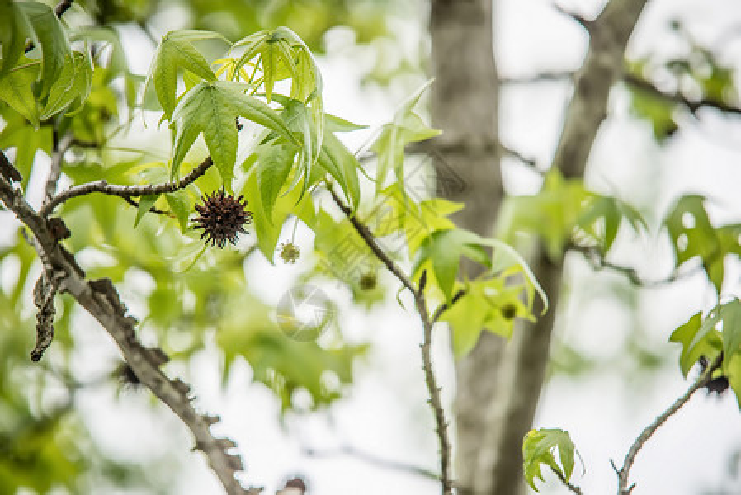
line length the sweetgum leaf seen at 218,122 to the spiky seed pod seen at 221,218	10 cm
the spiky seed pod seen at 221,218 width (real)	3 cm
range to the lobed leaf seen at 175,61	56 cm
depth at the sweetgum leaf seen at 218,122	54 cm
